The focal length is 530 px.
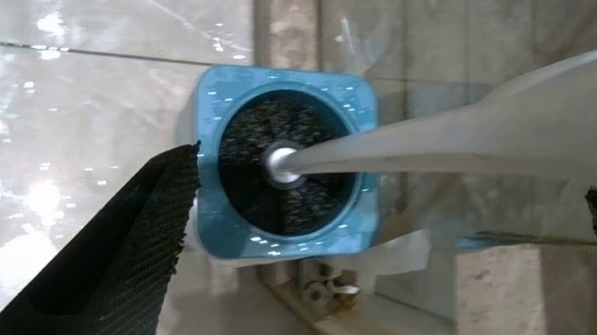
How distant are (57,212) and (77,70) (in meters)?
0.108

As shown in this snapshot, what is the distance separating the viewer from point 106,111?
42.6 centimetres

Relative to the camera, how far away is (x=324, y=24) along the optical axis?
437 mm

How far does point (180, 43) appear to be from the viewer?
447 millimetres

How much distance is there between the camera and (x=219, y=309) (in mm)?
445

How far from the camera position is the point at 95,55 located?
0.427 metres

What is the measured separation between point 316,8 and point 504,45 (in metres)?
0.213

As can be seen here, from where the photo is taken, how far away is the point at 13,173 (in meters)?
0.404

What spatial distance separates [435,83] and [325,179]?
0.243 metres

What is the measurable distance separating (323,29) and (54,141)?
22.3 cm

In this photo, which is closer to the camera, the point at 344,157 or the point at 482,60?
the point at 344,157

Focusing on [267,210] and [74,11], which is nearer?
[267,210]

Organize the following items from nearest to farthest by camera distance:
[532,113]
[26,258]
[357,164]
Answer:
[532,113], [357,164], [26,258]

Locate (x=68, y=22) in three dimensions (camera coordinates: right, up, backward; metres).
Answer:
(-0.172, 0.109, -0.423)

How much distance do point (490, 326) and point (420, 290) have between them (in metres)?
0.071

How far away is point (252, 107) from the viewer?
11.54 inches

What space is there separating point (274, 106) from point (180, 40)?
18.5cm

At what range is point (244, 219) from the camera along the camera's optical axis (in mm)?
284

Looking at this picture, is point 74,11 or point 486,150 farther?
point 74,11

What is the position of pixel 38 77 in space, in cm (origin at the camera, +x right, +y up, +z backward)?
(-19.1, 6.6, -41.4)

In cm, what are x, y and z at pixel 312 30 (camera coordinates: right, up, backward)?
(1.2, 10.9, -43.3)

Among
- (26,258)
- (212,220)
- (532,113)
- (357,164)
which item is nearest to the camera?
(532,113)

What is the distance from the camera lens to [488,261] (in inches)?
8.33
